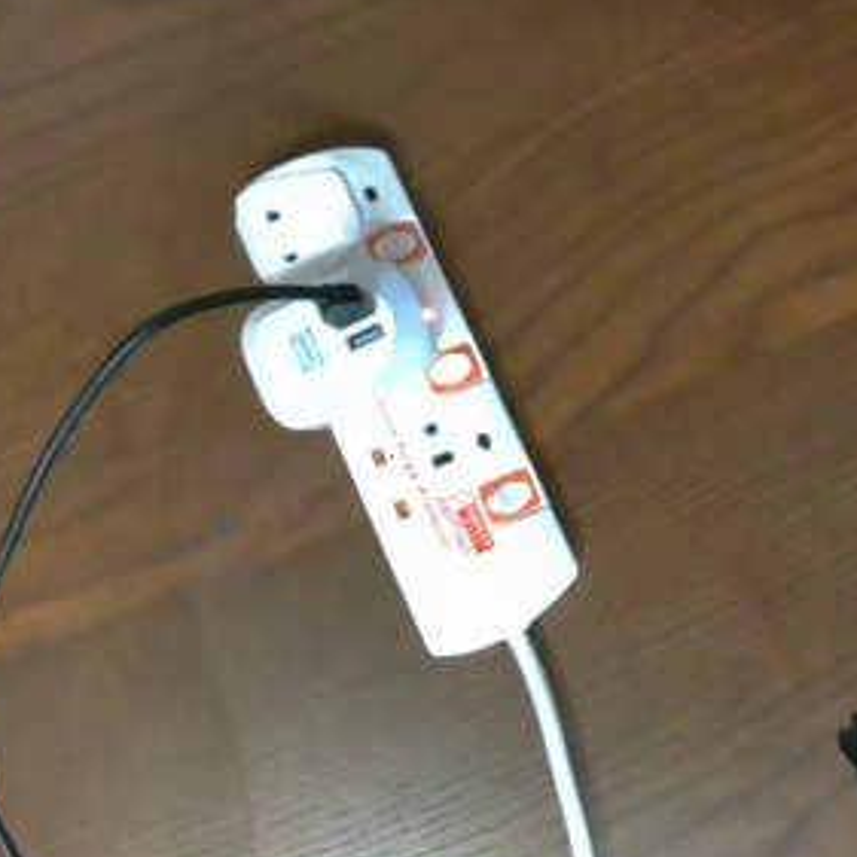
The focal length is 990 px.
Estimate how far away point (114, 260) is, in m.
0.446
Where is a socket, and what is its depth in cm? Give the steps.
Location: (413, 413)
Opposite edges: (275, 167), (498, 642)
Size in pixels = sqrt((498 - 275)^2 + (642 - 167)^2) = 525 px
Real size: about 20.9 cm
Distance from the camera = focal length * real size / size in pixels = 990 * 20.9 / 525 = 39.4 cm
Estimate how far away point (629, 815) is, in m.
0.388
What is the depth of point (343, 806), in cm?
40.7
